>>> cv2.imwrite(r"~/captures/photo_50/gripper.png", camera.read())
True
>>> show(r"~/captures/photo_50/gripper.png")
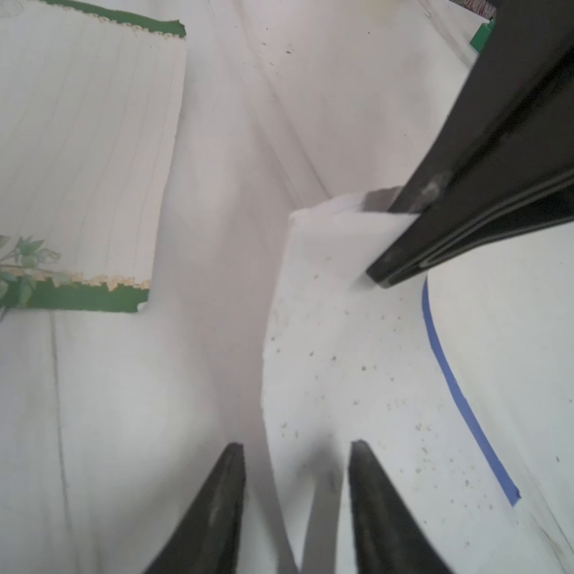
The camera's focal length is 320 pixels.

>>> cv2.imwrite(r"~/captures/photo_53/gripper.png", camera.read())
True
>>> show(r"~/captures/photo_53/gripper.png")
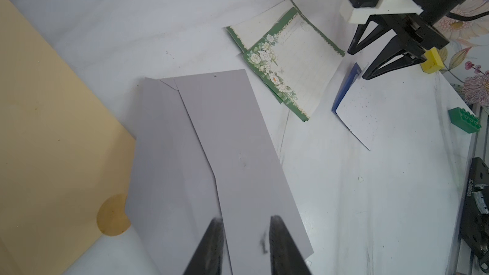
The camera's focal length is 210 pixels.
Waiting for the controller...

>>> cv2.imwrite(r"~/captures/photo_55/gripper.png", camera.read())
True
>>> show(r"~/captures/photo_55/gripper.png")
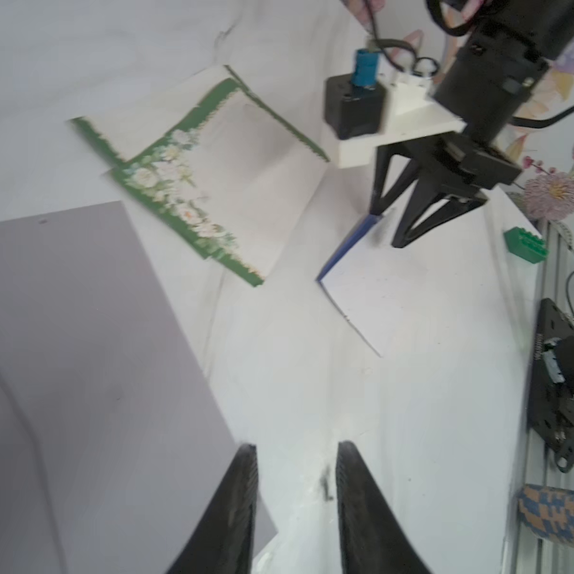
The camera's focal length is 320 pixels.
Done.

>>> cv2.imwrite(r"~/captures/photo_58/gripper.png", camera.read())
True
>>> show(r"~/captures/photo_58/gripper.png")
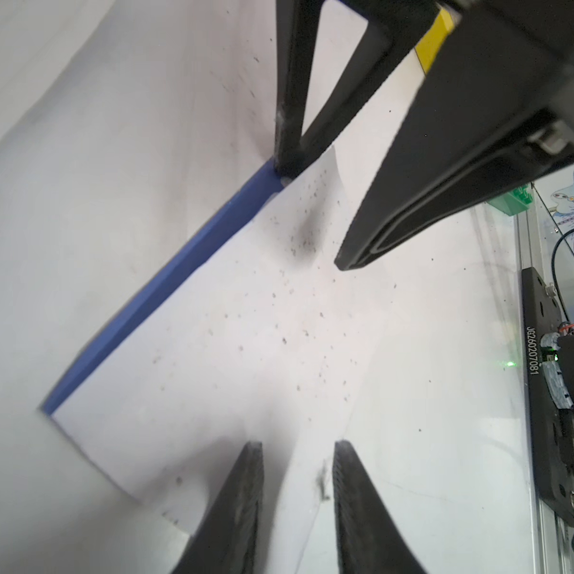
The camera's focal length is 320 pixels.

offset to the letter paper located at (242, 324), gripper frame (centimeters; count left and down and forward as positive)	(2.0, -2.6, 3.0)
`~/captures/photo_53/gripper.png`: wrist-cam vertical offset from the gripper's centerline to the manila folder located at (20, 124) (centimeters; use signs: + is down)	-0.5
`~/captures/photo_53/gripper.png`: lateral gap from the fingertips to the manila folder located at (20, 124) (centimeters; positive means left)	18.3
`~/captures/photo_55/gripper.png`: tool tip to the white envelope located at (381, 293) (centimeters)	22.9
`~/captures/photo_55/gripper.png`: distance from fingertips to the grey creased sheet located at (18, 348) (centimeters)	15.9
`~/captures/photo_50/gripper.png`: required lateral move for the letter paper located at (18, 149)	left
